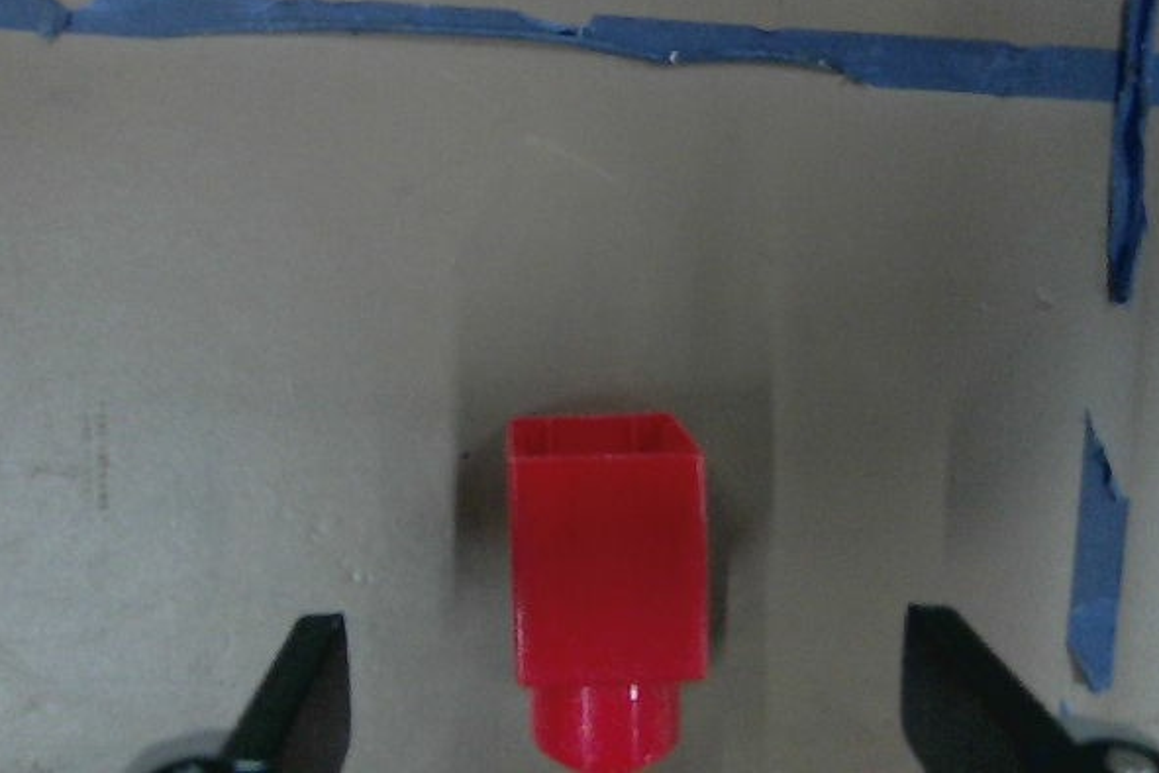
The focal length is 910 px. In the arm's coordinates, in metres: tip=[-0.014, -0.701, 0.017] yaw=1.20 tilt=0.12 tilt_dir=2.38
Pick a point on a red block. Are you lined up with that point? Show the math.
Red block: at (608, 489)
Where the gripper would land: (620, 630)
Gap right in the picture ≈ -0.003 m
Gap up in the picture ≈ 0.029 m
Picture right, in the arm's axes = (cos(yaw), sin(yaw)) = (cos(1.20), sin(1.20)) = (0.362, 0.932)
Picture up, in the arm's axes = (-sin(yaw), cos(yaw)) = (-0.932, 0.362)
Move = gap right × picture right + gap up × picture up = -0.003 × (0.362, 0.932) + 0.029 × (-0.932, 0.362) = (-0.028, 0.008) m
Goal = tip + move = (-0.014, -0.701) + (-0.028, 0.008) = (-0.042, -0.693) m
Length of the move = √((-0.028)² + 0.008²) = 0.029 m
Lined up (within 0.02 m)? 0.029 ≥ 0.02, so no
